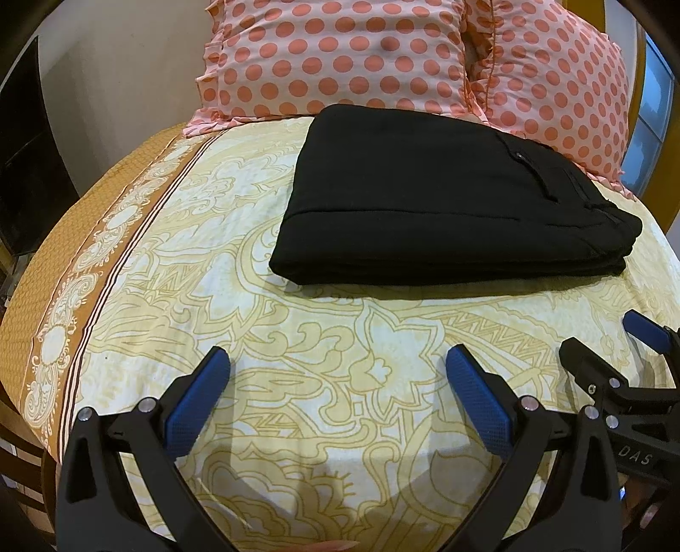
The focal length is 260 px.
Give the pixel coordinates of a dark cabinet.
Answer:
(21, 170)

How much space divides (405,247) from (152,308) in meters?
0.147

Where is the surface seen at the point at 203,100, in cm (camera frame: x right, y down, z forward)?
(-26.9, -35.1, 37.7)

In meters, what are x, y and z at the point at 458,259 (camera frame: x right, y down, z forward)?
(0.056, -0.009, 0.114)

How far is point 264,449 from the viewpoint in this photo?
3.30 inches

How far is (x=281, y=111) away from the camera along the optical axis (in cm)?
34.7

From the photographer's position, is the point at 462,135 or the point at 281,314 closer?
the point at 281,314

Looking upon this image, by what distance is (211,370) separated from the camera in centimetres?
8.8

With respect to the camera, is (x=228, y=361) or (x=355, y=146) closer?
(x=228, y=361)

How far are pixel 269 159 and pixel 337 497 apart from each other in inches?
10.95

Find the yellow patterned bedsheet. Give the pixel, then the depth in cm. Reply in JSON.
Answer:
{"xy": [340, 360], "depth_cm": 10.9}

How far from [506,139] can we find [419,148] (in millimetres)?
145

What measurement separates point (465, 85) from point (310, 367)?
0.470 meters

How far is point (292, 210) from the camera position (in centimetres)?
12.6

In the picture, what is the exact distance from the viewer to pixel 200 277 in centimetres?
14.3

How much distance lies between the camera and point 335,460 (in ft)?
0.269

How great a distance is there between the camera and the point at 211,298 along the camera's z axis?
0.132 meters

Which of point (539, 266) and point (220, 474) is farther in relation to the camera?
point (539, 266)

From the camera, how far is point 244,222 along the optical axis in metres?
0.176
